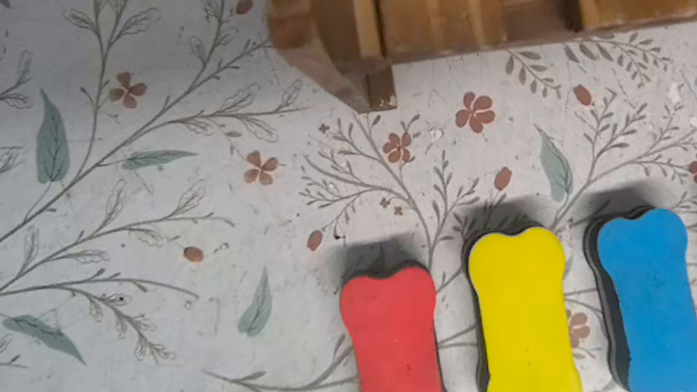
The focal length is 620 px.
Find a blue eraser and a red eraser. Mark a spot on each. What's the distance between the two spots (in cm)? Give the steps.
Blue eraser: pixel (664, 361), depth ~ 24.5 cm
Red eraser: pixel (388, 307), depth ~ 23.8 cm
Difference across the image ~ 11.1 cm
Depth difference = 24.5 - 23.8 = 0.7 cm
Straight-line distance = sqrt(difference across the image**2 + depth difference**2) = sqrt(11.1**2 + 0.7**2) = 11.1 cm
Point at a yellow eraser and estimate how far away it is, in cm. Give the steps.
Position in the image: (528, 376)
Opposite edges: (482, 334), (566, 322)
Apparent span = sqrt((566 - 482)**2 + (334 - 322)**2) = 85 px
Real span ~ 3.3 cm
Depth = focal length * real span / apparent span = 620 * 3.3 / 85 = 24.1 cm
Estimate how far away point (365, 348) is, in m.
0.236
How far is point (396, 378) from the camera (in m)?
0.236
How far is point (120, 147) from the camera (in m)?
0.252
